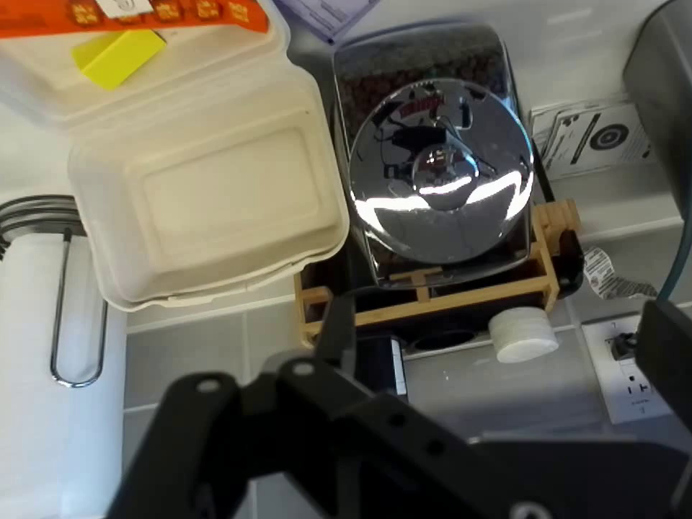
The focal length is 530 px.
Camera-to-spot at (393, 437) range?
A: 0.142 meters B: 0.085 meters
B
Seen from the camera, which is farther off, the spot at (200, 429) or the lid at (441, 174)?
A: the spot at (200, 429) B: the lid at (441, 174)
B
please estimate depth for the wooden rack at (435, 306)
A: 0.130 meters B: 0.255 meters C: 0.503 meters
C
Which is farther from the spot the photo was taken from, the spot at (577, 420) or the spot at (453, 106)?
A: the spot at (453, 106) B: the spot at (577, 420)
B
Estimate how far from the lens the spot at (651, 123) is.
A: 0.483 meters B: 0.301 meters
A
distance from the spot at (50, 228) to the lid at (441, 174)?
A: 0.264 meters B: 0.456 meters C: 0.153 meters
B
